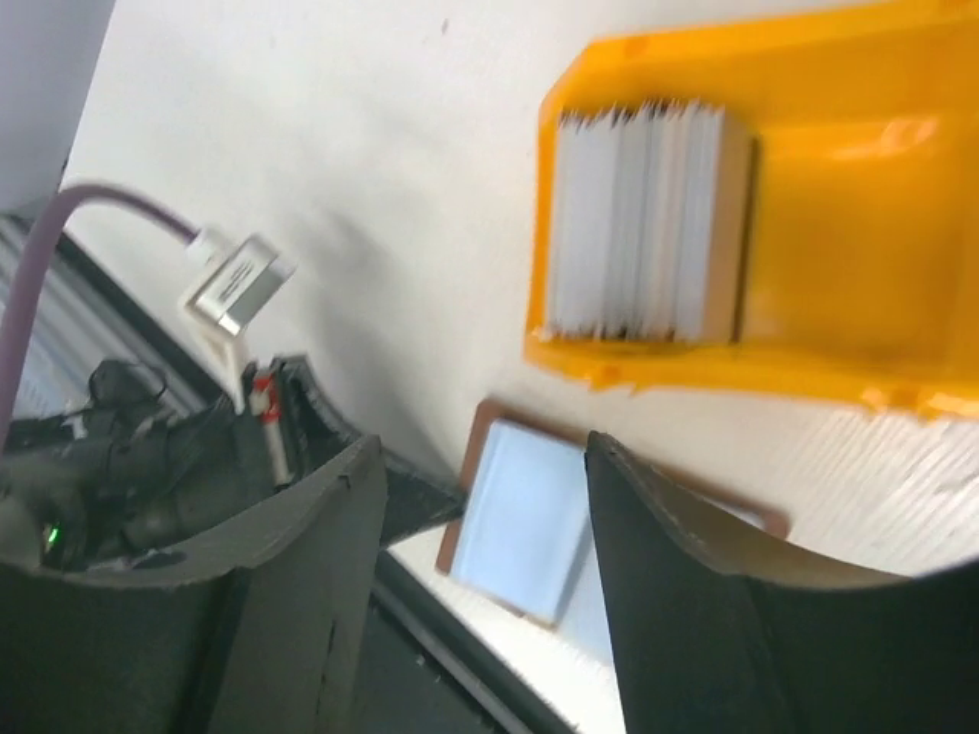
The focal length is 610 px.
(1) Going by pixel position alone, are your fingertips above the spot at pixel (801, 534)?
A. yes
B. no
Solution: A.
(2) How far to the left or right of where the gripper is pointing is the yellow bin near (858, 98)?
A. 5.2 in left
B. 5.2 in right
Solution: B.
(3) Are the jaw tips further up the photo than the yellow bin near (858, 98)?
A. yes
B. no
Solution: B.
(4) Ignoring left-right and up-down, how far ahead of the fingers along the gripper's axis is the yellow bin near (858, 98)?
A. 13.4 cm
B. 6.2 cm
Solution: A.
